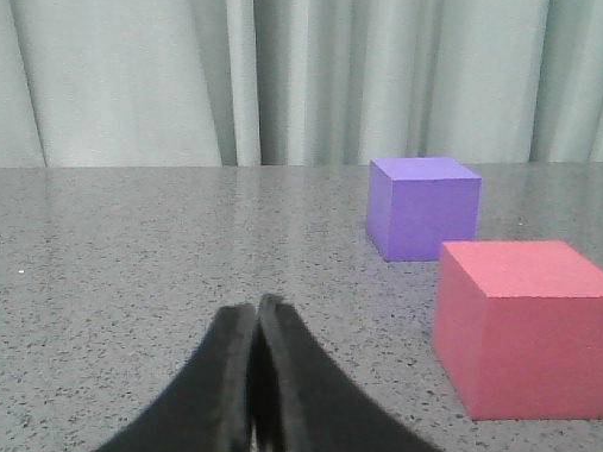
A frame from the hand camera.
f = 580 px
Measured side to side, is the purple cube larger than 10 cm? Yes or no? no
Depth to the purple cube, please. 39.3 cm
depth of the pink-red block 23.7 cm
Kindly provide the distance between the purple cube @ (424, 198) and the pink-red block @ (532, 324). 16.5 cm
